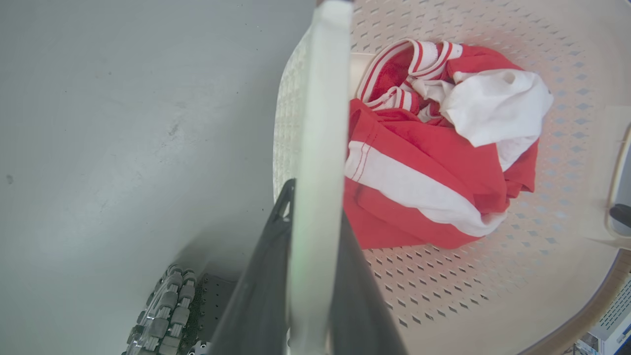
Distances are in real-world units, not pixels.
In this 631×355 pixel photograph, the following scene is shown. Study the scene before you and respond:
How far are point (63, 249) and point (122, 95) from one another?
0.827 ft

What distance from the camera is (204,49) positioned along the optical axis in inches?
13.69

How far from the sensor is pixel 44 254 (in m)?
0.343

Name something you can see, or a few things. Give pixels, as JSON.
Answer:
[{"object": "cream perforated plastic laundry basket", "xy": [492, 276]}]

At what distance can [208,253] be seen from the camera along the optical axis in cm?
41.2

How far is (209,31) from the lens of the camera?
1.127 ft

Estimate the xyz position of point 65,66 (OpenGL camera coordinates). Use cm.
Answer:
(-33.6, 14.0, -30.8)

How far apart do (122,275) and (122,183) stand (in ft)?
0.513

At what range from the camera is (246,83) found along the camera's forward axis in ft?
1.207

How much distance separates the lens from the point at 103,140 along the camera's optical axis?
0.337m

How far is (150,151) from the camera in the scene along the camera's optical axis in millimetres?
356

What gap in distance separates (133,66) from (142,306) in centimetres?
38.6

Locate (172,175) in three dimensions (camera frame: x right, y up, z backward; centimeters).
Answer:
(-21.9, -0.8, -37.2)

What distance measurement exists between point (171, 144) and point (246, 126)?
0.374 feet

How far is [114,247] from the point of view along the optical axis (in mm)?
369
